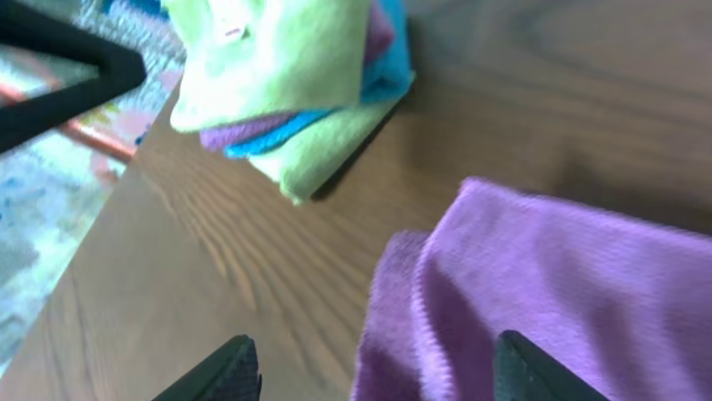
Q: How much further along its pointing direction must the tool tip go to reach the level of the purple cloth at (652, 303)?
1: 6.0 centimeters 2: 4.0 centimeters
A: 2
Q: How much further along its pointing direction must the tool tip go to reach the level of the lime-green cloth at (300, 165)?
1: 20.9 centimeters 2: 11.4 centimeters
A: 1
Q: How much further along its pointing direction must the tool tip go to reach the level of the blue cloth at (388, 74)?
1: 8.6 centimeters 2: 13.8 centimeters 3: 22.3 centimeters 4: 5.3 centimeters
A: 3
Q: Where is the lime-green cloth at (300, 165) left-right relative to the gripper fingers, and how far?
1: left by 4.8 centimeters 2: right by 4.8 centimeters
A: 1
Q: Before grasping the purple cloth at (652, 303), should you move the gripper right?
1: Yes 2: No
A: 1
Q: Q: in the gripper frame, how should the end effector translate to align with the blue cloth at (388, 74)?
1: right by 1.2 centimeters / down by 3.6 centimeters 2: right by 1.2 centimeters / up by 3.6 centimeters
A: 2
